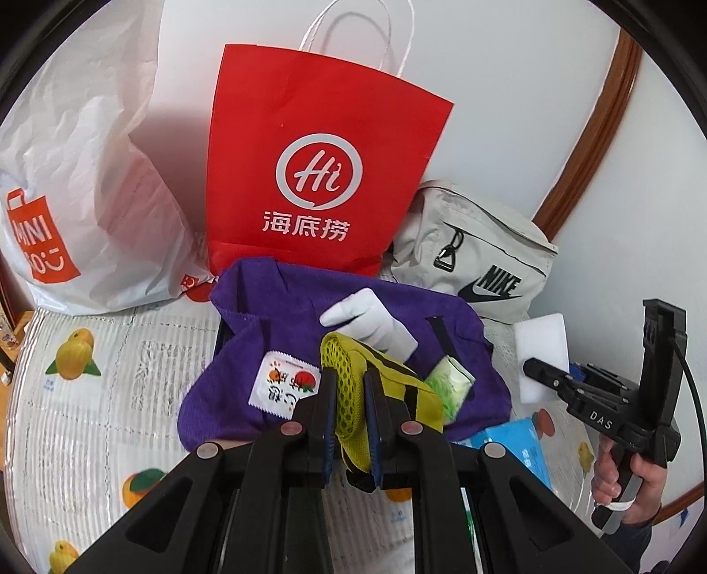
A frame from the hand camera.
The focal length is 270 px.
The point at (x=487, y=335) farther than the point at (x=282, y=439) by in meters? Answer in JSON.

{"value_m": 0.351}

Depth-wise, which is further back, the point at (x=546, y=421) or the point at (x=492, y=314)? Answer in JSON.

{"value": "point at (x=492, y=314)"}

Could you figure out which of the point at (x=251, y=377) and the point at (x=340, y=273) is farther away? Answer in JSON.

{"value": "point at (x=340, y=273)"}

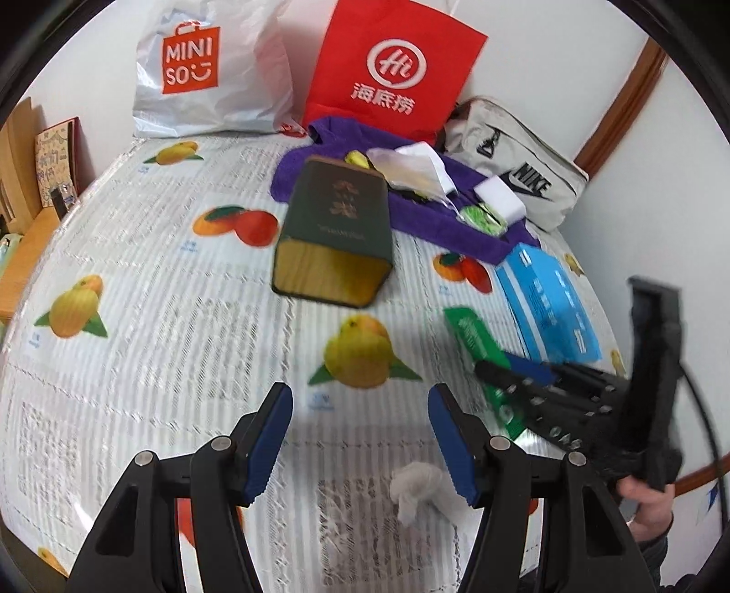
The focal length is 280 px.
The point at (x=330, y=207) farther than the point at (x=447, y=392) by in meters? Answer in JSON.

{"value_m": 0.080}

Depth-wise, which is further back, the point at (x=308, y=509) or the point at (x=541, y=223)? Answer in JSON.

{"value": "point at (x=541, y=223)"}

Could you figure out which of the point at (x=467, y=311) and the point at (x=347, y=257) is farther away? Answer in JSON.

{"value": "point at (x=467, y=311)"}

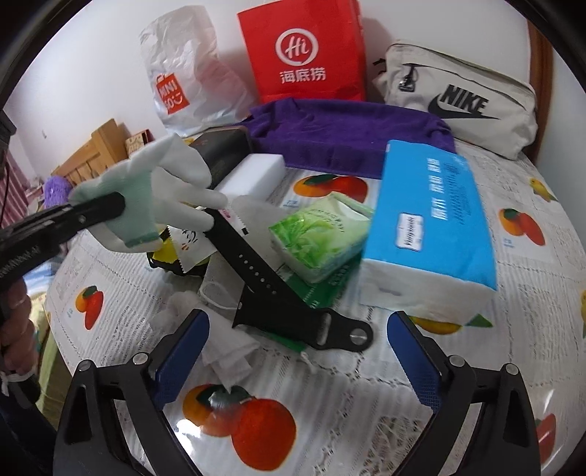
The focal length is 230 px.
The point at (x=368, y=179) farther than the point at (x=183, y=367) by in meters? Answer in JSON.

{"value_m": 0.170}

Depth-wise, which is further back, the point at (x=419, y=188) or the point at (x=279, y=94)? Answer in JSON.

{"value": "point at (x=279, y=94)"}

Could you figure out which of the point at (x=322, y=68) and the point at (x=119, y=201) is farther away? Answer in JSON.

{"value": "point at (x=322, y=68)"}

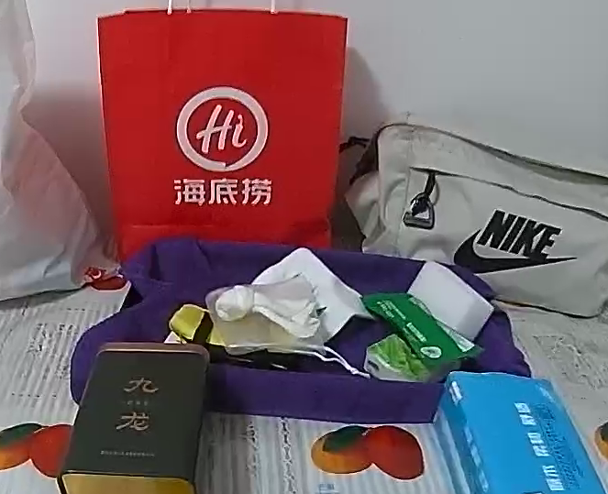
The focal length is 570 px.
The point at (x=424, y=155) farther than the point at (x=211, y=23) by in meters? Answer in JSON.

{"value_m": 0.112}

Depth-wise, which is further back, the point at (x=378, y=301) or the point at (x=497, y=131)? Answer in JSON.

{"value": "point at (x=497, y=131)"}

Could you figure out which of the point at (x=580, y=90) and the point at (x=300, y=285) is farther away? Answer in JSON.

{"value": "point at (x=580, y=90)"}

